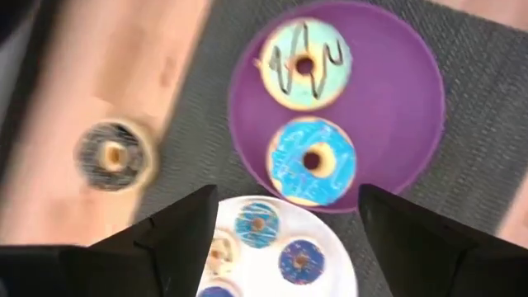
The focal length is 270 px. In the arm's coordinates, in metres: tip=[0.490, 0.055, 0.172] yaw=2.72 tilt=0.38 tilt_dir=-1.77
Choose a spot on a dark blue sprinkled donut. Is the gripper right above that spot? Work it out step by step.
Dark blue sprinkled donut: at (301, 259)
Spot straight below the gripper: (291, 176)
Gap right in the picture ≈ 0.010 m
Gap up in the picture ≈ -0.083 m
Picture right, in the arm's axes = (cos(yaw), sin(yaw)) = (cos(2.72), sin(2.72)) = (-0.912, 0.409)
Picture up, in the arm's axes = (-sin(yaw), cos(yaw)) = (-0.409, -0.912)
Move = gap right * picture right + gap up * picture up = 0.010 * (-0.912, 0.409) + (-0.083) * (-0.409, -0.912) = (0.025, 0.080) m
Goal = tip + move = (0.490, 0.055) + (0.025, 0.080) = (0.515, 0.135) m
Distance to move = sqrt(0.025^2 + 0.080^2) = 0.084 m
Lined up (within 0.02 m)? 0.084 >= 0.02, so no
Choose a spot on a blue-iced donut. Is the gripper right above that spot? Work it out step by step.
Blue-iced donut: at (257, 219)
Spot straight below the gripper: (291, 176)
Gap right in the picture ≈ -0.033 m
Gap up in the picture ≈ -0.043 m
Picture right, in the arm's axes = (cos(yaw), sin(yaw)) = (cos(2.72), sin(2.72)) = (-0.912, 0.409)
Picture up, in the arm's axes = (-sin(yaw), cos(yaw)) = (-0.409, -0.912)
Move = gap right * picture right + gap up * picture up = -0.033 * (-0.912, 0.409) + (-0.043) * (-0.409, -0.912) = (0.048, 0.026) m
Goal = tip + move = (0.490, 0.055) + (0.048, 0.026) = (0.538, 0.081) m
Distance to move = sqrt(0.048^2 + 0.026^2) = 0.055 m
Lined up (within 0.02 m)? 0.055 >= 0.02, so no
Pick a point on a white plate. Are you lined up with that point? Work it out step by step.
White plate: at (256, 275)
Spot straight below the gripper: (291, 176)
Gap right in the picture ≈ -0.037 m
Gap up in the picture ≈ -0.110 m
Picture right, in the arm's axes = (cos(yaw), sin(yaw)) = (cos(2.72), sin(2.72)) = (-0.912, 0.409)
Picture up, in the arm's axes = (-sin(yaw), cos(yaw)) = (-0.409, -0.912)
Move = gap right * picture right + gap up * picture up = -0.037 * (-0.912, 0.409) + (-0.110) * (-0.409, -0.912) = (0.079, 0.085) m
Goal = tip + move = (0.490, 0.055) + (0.079, 0.085) = (0.569, 0.140) m
Distance to move = sqrt(0.079^2 + 0.085^2) = 0.116 m
Lined up (within 0.02 m)? 0.116 >= 0.02, so no
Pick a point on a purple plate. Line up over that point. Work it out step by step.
Purple plate: at (388, 107)
Spot straight below the gripper: (291, 176)
Gap right in the picture ≈ 0.095 m
Gap up in the picture ≈ 0.065 m
Picture right, in the arm's axes = (cos(yaw), sin(yaw)) = (cos(2.72), sin(2.72)) = (-0.912, 0.409)
Picture up, in the arm's axes = (-sin(yaw), cos(yaw)) = (-0.409, -0.912)
Move = gap right * picture right + gap up * picture up = 0.095 * (-0.912, 0.409) + 0.065 * (-0.409, -0.912) = (-0.113, -0.020) m
Goal = tip + move = (0.490, 0.055) + (-0.113, -0.020) = (0.377, 0.035) m
Distance to move = sqrt((-0.113)^2 + (-0.020)^2) = 0.115 m
Lined up before the move (within 0.02 m)? 0.115 >= 0.02, so no
